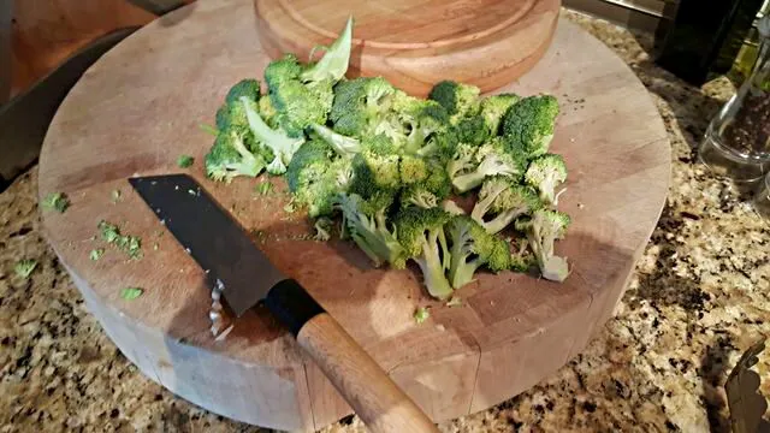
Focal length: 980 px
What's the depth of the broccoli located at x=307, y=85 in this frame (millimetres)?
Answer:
Roughly 804 mm.
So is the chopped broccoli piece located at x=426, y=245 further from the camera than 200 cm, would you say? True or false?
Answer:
False.
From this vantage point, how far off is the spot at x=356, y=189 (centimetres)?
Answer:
75 cm from the camera.
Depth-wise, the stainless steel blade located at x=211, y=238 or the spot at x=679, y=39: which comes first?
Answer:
The nearer one is the stainless steel blade located at x=211, y=238.
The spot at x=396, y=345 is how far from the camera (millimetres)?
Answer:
692 mm or so.
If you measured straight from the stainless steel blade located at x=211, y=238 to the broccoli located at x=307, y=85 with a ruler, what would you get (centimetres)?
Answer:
They're about 15 cm apart.
